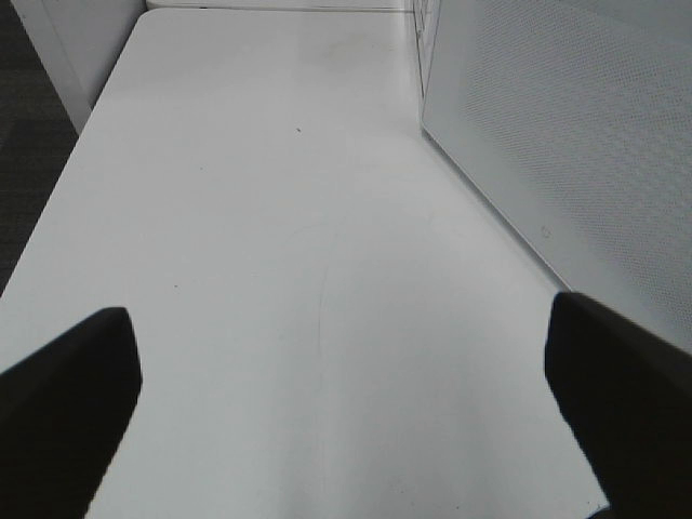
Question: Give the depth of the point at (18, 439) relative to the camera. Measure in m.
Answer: 0.080 m from the camera.

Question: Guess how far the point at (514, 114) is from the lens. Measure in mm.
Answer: 407 mm.

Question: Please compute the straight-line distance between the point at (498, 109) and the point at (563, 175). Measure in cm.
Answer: Looks like 7.8 cm.

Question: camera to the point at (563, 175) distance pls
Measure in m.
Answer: About 0.379 m from the camera.

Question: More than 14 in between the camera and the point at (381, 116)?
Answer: Yes.

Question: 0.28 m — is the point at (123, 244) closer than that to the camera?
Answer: No.

